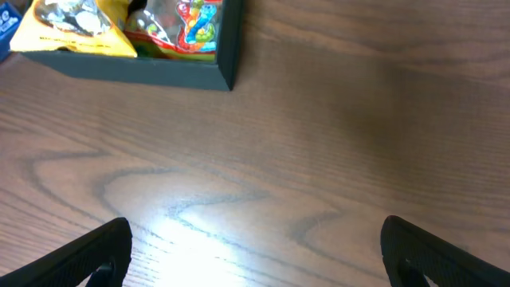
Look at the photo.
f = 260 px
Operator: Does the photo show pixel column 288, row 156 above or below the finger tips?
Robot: Above.
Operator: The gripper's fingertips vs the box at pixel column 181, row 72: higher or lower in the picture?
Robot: Lower.
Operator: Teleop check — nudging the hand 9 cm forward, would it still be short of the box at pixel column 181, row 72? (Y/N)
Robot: Y.
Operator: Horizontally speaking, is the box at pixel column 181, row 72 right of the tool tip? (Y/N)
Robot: N.
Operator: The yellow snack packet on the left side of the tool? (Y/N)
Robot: Y.
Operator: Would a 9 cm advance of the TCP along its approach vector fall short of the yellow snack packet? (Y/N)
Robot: Y.
